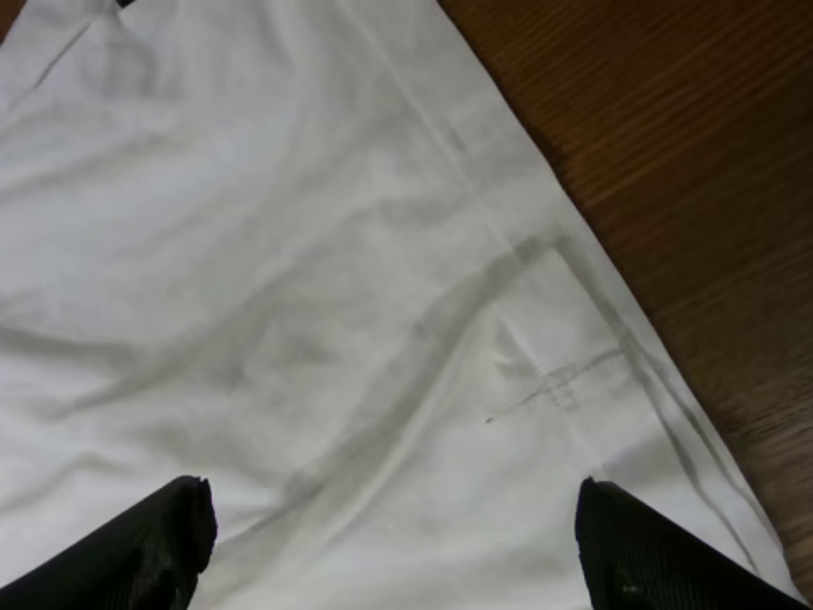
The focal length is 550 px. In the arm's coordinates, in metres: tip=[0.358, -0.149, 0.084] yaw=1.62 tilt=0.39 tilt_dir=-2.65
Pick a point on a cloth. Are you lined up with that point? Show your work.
Cloth: pixel (236, 270)
Going straight down, the gripper lands at: (444, 385)
Offset right in the picture ≈ -0.076 m
Offset up in the picture ≈ 0.039 m
Picture right, in the arm's axes = (cos(yaw), sin(yaw)) = (cos(1.62), sin(1.62)) = (-0.049, 0.999)
Picture up, in the arm's axes = (-sin(yaw), cos(yaw)) = (-0.999, -0.049)
Move = offset right × picture right + offset up × picture up = -0.076 × (-0.049, 0.999) + 0.039 × (-0.999, -0.049) = (-0.035, -0.078) m
New position = tip + move = (0.358, -0.149) + (-0.035, -0.078) = (0.323, -0.227) m
Distance to move = √((-0.035)² + (-0.078)²) = 0.085 m
Lined up (within 0.02 m)? 0.085 ≥ 0.02, so no
